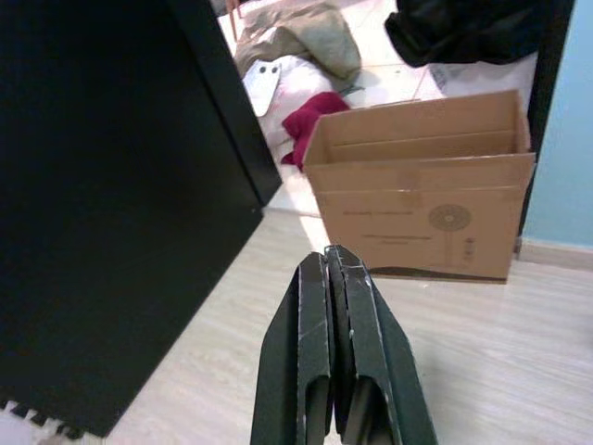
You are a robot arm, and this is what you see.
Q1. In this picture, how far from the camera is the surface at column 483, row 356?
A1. roughly 82.4 centimeters

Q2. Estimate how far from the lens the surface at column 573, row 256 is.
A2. roughly 86.8 centimeters

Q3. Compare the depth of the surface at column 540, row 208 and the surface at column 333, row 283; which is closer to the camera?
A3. the surface at column 333, row 283

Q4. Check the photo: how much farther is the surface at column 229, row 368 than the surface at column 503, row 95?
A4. roughly 21.5 centimeters

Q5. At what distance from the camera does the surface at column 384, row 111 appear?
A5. roughly 83.1 centimeters

